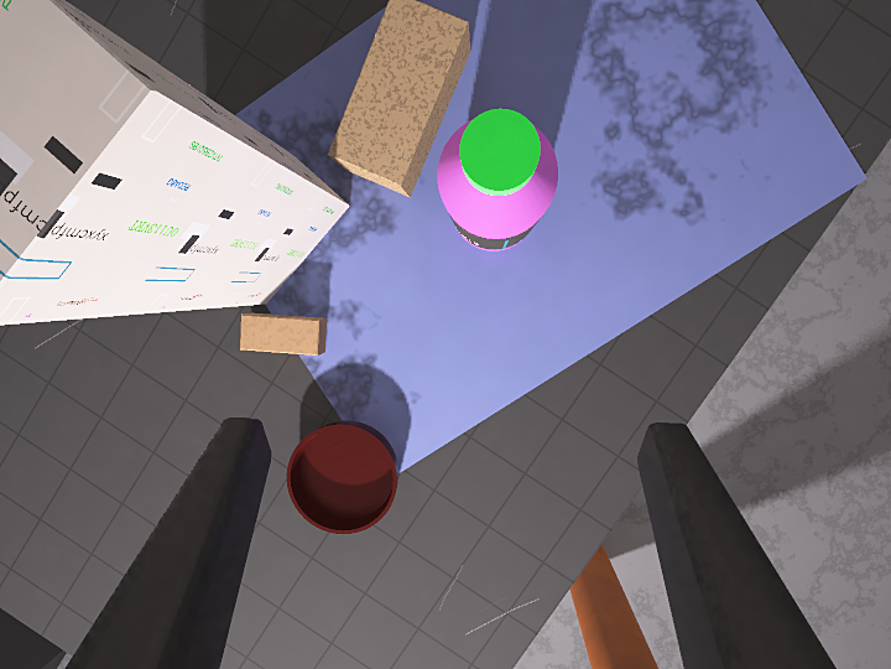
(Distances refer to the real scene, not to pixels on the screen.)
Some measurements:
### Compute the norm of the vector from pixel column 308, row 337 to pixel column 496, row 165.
8.2 in.

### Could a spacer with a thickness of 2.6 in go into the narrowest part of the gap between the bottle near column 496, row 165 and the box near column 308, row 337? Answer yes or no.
Yes.

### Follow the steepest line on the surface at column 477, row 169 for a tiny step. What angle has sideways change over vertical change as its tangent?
90°.

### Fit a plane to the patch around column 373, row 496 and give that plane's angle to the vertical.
90°.

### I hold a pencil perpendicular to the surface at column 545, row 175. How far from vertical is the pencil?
67°.

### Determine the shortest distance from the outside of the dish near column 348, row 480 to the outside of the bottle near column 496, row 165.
5.4 in.

